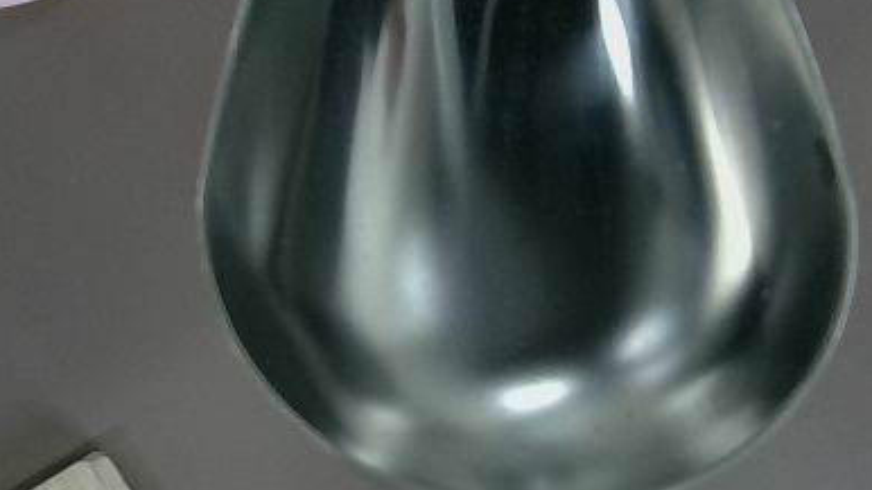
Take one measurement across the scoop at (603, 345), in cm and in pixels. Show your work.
True size ≈ 8.4 cm
Edge pixels: (242, 345), (830, 345)
Apparent size = 830 - 242 = 588 px
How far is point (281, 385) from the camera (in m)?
0.148
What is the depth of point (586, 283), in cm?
13.0
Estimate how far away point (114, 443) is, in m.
0.430
